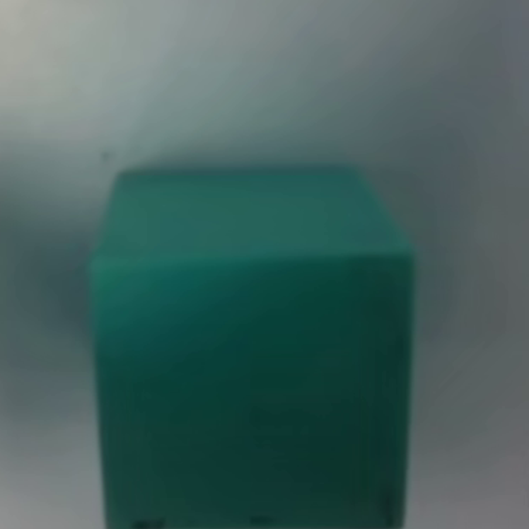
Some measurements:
What is the depth value of the teal cube at (252, 350)? In meters, please. Leave out the unit. -> 0.105
up/down in my cam frame to face the teal cube at (252, 350) -> up
How far do I need to slide sideways to line up with the teal cube at (252, 350)? In meters, please. Leave out the unit. Count right as positive. -> 0.008
